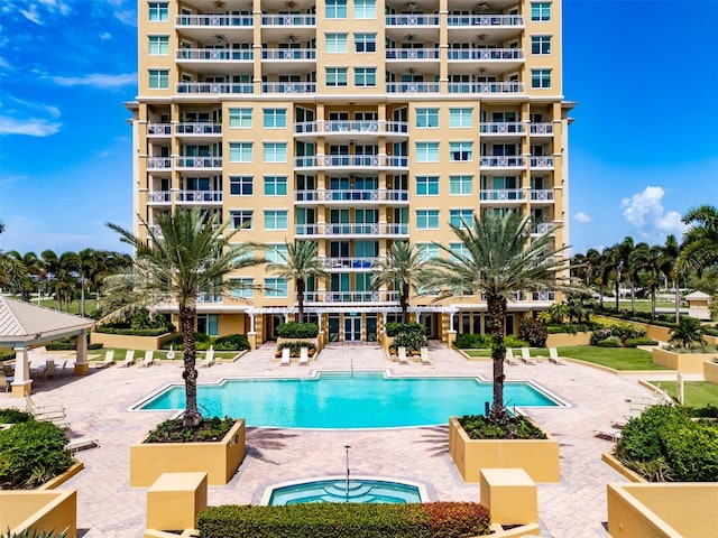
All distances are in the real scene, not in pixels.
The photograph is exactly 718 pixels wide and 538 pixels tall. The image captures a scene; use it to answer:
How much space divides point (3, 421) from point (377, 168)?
2909 centimetres

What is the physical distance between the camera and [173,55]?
129 feet

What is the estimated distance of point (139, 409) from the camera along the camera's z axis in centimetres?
1958

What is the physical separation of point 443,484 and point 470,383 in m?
13.0

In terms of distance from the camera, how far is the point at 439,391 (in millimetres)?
23453

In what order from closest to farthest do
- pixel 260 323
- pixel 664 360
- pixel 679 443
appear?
pixel 679 443 < pixel 664 360 < pixel 260 323

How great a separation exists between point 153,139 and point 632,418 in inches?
1521

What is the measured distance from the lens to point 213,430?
1348 cm

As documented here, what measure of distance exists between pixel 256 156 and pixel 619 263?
3642 cm

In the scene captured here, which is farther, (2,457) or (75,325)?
(75,325)

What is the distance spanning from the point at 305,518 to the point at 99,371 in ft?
74.7

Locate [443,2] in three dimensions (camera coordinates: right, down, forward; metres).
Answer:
(6.80, -21.38, 39.31)

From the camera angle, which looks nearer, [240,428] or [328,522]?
[328,522]

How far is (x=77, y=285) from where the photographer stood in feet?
168

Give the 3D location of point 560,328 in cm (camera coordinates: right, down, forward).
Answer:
(1441, 430, 3506)

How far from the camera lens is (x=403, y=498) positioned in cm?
1180

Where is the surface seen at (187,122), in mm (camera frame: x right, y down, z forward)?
(-13991, -11973, 40062)

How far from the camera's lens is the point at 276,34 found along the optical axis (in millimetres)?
40000

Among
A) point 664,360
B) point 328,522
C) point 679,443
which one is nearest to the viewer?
point 328,522

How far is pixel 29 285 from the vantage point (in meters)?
47.6

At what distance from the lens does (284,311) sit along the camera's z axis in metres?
36.6

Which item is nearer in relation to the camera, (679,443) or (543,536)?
(543,536)

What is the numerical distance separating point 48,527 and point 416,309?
29.4 meters
